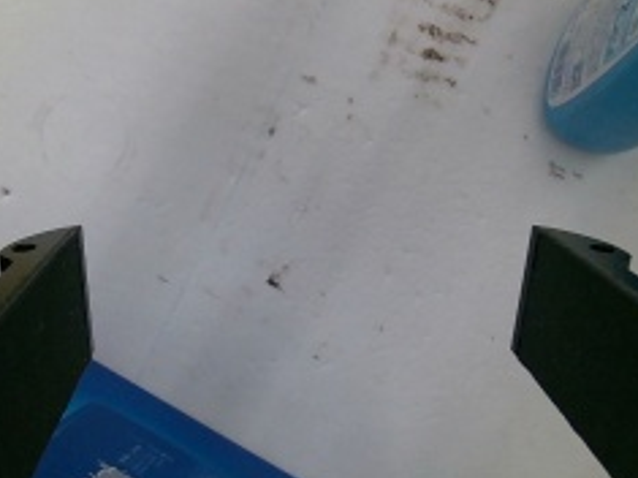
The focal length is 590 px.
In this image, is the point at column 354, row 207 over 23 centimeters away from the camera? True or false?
true
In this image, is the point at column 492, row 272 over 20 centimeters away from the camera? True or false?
true
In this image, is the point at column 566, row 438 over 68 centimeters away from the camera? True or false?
false
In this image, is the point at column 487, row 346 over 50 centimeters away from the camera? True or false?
false
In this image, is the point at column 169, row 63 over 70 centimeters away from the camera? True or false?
false
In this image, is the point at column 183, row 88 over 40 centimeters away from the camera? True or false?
false
